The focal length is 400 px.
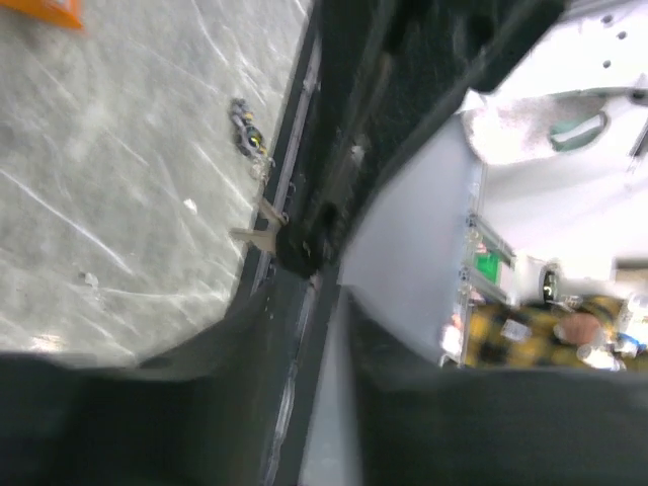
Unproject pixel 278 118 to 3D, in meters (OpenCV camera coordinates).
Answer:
(-0.050, -0.144, 0.452)

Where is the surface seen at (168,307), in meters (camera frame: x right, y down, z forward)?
(-0.139, 0.056, 0.356)

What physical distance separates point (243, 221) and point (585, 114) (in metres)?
0.720

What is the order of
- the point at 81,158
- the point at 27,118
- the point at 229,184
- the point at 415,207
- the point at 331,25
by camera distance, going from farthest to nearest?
the point at 415,207, the point at 229,184, the point at 81,158, the point at 27,118, the point at 331,25

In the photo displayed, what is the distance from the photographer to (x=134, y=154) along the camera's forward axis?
0.332m

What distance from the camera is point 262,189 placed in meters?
0.435

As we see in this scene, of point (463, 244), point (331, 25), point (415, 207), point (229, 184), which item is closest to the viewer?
point (331, 25)

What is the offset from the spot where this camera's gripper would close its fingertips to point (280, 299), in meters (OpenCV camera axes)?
(-0.042, 0.044, 0.304)

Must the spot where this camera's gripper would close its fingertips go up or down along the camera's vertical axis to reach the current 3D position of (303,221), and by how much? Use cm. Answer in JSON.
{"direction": "up", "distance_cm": 2.5}

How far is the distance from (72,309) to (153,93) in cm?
19.1

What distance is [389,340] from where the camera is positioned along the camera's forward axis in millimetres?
92

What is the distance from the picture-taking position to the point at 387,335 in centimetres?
9.6

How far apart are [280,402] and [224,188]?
0.248 meters

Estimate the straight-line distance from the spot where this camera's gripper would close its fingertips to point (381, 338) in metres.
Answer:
0.060

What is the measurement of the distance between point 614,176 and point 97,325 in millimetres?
1482

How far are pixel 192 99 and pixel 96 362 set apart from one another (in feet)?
0.802

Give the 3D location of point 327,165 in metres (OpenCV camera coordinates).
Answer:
(0.001, -0.022, 0.110)

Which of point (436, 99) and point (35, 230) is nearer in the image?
point (436, 99)

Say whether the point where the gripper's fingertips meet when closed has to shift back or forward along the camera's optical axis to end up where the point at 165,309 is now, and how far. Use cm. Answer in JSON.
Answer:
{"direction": "forward", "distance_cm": 20.4}

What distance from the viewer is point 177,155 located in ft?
1.184

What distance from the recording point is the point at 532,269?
3.315 feet

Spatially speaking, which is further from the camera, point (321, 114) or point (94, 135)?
point (94, 135)

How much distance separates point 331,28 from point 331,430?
52.2 centimetres

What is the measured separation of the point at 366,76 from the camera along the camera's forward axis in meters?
0.094

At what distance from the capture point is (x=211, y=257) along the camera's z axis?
389 mm

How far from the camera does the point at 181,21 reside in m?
0.361

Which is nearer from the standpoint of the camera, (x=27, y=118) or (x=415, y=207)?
(x=27, y=118)
